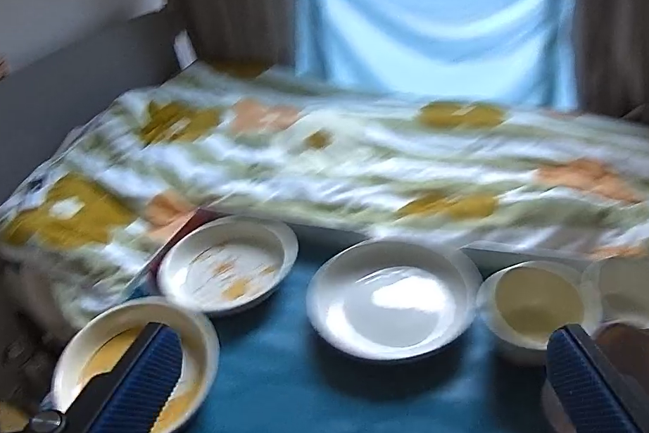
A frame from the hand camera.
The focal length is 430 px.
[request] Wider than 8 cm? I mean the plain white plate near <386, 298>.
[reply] yes
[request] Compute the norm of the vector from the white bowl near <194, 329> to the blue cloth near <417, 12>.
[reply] 144 cm
